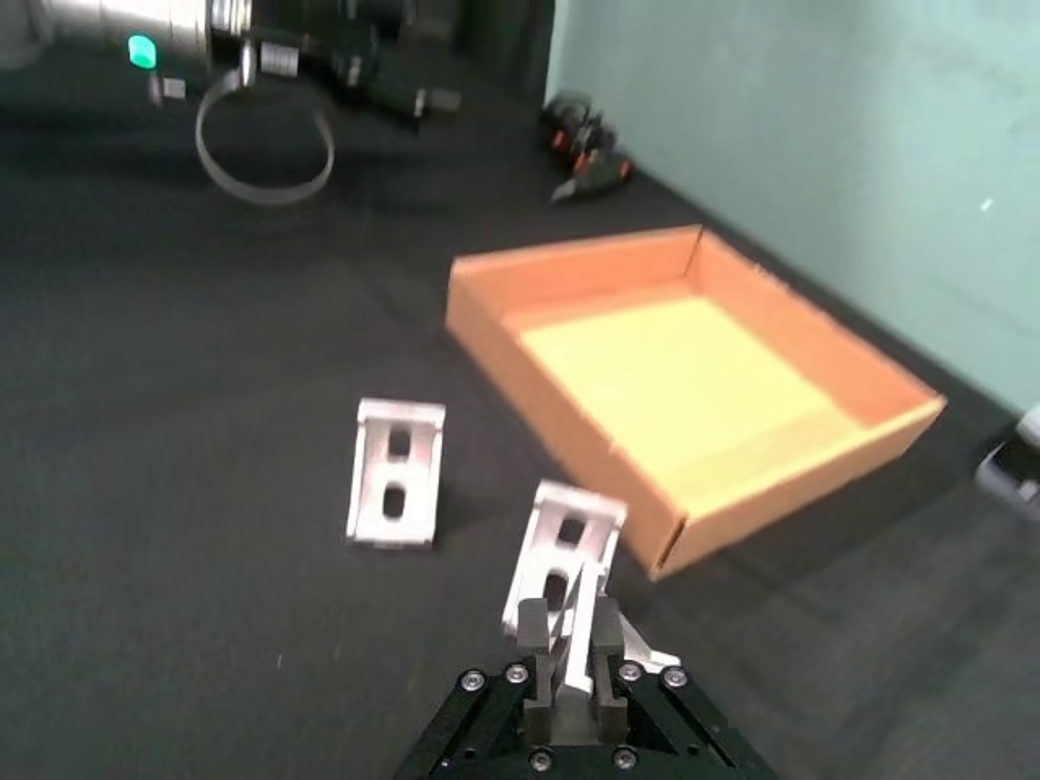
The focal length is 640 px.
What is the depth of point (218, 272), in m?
0.384
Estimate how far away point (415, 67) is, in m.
0.781
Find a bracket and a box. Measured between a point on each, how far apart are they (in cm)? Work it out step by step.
Bracket: pixel (395, 483), depth: about 27.8 cm
Box: pixel (694, 394), depth: about 38.2 cm
Offset across the image: about 16.3 cm
Depth offset = 38.2 - 27.8 = 10.4 cm
Straight-line distance = sqrt(offset across the image^2 + depth offset^2) = sqrt(16.3^2 + 10.4^2) = 19.3 cm
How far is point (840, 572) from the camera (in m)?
0.297
